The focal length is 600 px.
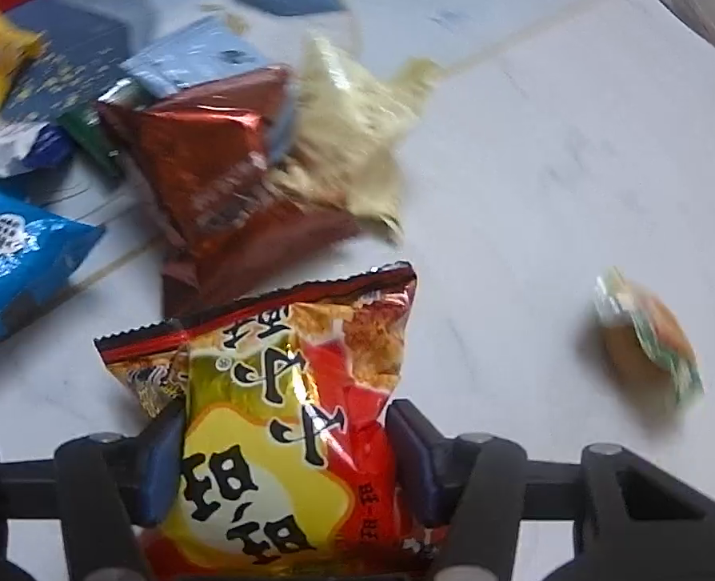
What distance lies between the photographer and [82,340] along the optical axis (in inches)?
8.08

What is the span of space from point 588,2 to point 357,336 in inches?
18.08

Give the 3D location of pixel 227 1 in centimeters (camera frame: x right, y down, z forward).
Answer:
(-7.9, -18.4, 34.0)

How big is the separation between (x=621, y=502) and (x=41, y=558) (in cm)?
17.3

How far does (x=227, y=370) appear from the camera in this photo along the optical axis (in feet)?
0.431

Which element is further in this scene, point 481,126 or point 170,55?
point 481,126

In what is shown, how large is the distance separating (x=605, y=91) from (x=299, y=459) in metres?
0.362

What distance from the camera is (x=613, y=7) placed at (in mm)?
468

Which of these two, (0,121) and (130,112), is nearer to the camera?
(130,112)

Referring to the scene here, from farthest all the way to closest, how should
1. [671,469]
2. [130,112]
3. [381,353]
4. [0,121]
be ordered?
[0,121]
[671,469]
[130,112]
[381,353]

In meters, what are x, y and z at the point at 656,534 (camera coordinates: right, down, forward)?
(0.038, 0.030, 0.064)

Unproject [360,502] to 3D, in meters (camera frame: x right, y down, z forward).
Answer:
(0.001, 0.044, 0.118)

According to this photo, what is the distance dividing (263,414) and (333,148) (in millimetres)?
141

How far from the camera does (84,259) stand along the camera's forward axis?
201 mm

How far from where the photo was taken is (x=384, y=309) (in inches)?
5.98

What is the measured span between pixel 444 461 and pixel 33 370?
0.534 feet

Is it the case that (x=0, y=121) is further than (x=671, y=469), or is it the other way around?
(x=0, y=121)

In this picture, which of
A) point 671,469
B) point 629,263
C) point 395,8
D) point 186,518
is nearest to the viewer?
point 186,518

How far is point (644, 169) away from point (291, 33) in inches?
9.16

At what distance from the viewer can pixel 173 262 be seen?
206 mm

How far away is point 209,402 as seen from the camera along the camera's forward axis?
126mm

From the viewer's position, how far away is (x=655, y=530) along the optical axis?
0.211 ft

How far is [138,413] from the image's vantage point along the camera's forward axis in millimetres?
196
